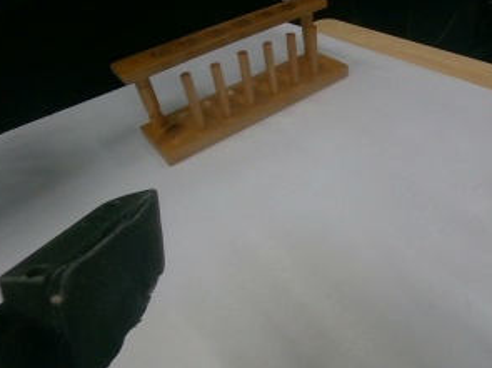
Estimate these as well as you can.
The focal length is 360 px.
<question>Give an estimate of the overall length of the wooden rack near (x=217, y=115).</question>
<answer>roughly 20.8 centimeters</answer>
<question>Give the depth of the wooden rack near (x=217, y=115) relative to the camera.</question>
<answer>roughly 38.0 centimeters</answer>
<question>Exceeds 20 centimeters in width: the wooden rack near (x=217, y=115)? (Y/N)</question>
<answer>N</answer>
